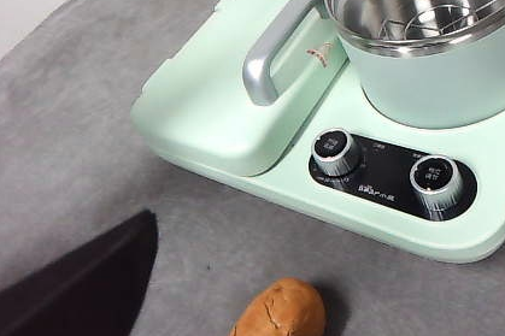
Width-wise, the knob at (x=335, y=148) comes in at 3 centimeters.
